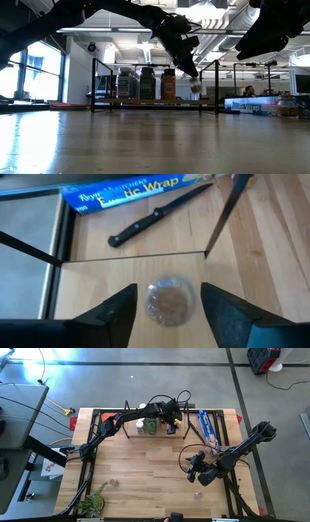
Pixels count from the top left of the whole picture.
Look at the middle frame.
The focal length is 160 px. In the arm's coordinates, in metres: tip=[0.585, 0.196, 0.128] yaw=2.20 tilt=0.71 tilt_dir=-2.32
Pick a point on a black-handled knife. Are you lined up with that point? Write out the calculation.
Black-handled knife: pixel (155, 215)
Going straight down, the gripper lands at: (176, 301)
Gap right in the image ≈ -0.031 m
Gap up in the image ≈ 0.150 m
Image right, in the arm's axes = (cos(yaw), sin(yaw)) = (cos(2.20), sin(2.20)) = (-0.589, 0.808)
Image up, in the arm's axes = (-sin(yaw), cos(yaw)) = (-0.808, -0.589)
Move = gap right × image right + gap up × image up = -0.031 × (-0.589, 0.808) + 0.150 × (-0.808, -0.589) = (-0.103, -0.113) m
Goal = tip + move = (0.585, 0.196) + (-0.103, -0.113) = (0.482, 0.083) m
Length of the move = √((-0.103)² + (-0.113)²) = 0.153 m
Lined up (within 0.02 m)? 0.153 ≥ 0.02, so no
